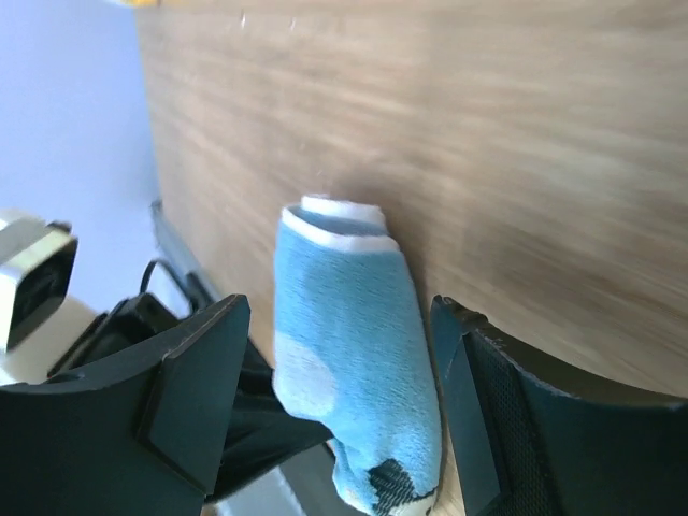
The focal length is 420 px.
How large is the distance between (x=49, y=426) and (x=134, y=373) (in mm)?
27

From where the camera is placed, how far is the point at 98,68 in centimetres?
54.9

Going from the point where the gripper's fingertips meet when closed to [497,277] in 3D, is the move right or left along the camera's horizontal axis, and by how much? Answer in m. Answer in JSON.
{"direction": "right", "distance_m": 0.055}

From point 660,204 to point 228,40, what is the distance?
0.920 ft

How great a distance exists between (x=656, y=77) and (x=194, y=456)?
14.0 centimetres

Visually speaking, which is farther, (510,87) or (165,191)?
(165,191)

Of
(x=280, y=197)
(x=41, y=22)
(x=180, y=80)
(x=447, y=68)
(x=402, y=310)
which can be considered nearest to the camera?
(x=447, y=68)

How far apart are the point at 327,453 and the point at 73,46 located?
56.9 cm

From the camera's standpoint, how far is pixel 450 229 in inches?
6.25

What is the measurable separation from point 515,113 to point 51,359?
0.668 feet

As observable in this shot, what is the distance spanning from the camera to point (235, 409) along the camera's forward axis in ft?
0.65

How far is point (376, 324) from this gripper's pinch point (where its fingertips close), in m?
0.03

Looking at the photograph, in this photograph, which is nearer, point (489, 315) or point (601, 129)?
point (601, 129)

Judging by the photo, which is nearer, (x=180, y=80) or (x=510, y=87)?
(x=510, y=87)

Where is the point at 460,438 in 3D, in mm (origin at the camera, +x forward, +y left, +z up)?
(117, -32, -51)

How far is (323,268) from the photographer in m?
0.17

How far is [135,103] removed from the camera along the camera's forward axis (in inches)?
23.31

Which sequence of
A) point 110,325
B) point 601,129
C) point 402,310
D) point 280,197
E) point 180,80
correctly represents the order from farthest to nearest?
point 180,80 → point 280,197 → point 110,325 → point 402,310 → point 601,129

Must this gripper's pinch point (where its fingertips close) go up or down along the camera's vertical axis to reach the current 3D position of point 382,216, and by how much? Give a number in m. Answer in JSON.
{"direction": "up", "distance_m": 0.036}

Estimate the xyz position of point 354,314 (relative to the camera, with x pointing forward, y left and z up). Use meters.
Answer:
(0.174, -0.004, -0.023)

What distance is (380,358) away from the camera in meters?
0.18

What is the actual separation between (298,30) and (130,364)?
0.19 m

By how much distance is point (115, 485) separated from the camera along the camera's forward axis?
70mm

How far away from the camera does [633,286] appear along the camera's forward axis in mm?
110

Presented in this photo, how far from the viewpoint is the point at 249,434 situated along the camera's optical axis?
8.15 inches

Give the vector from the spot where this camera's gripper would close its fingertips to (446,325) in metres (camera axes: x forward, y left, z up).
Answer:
(-0.016, -0.035, -0.003)

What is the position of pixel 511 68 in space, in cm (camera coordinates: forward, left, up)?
(12.4, -4.9, 5.6)
